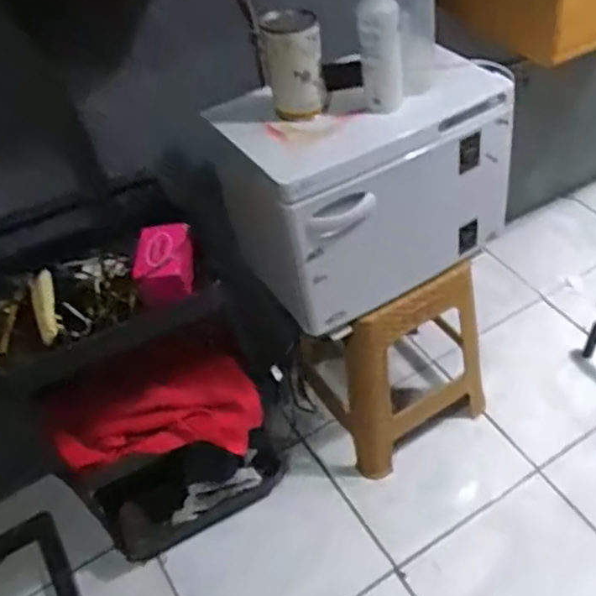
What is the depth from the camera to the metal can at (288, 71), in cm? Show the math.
Edges: (286, 9), (297, 121)
Actual size across the line of sight ≈ 17.4 cm
Apparent size = √((297 − 286)² + (121 − 9)²) = 113 px
Focal length ≈ 660 px
Depth = focal length × actual size / apparent size = 660 × 17.4 / 113 = 101.6 cm
